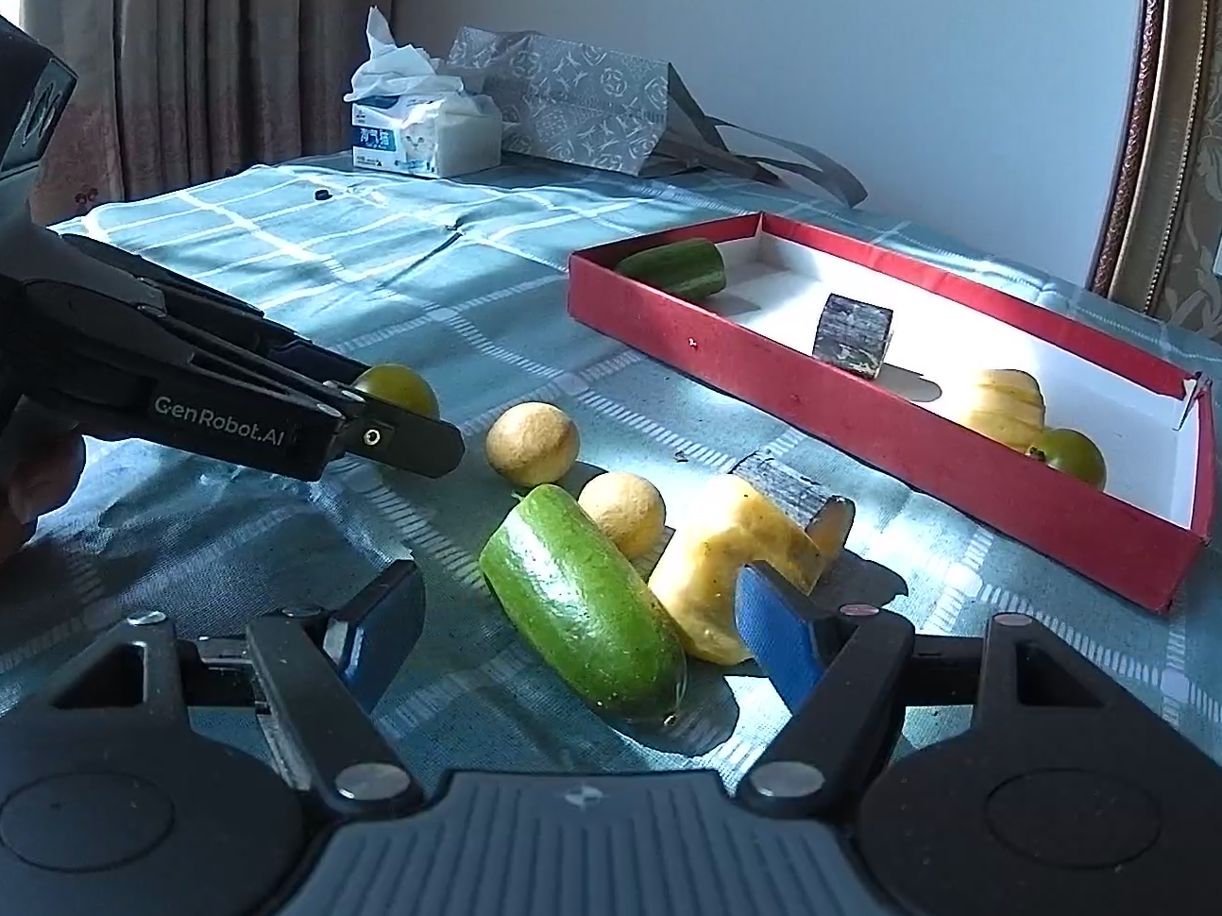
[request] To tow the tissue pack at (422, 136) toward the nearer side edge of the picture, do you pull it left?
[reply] yes
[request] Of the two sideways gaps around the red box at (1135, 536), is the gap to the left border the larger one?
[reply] yes
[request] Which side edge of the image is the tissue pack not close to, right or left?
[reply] right
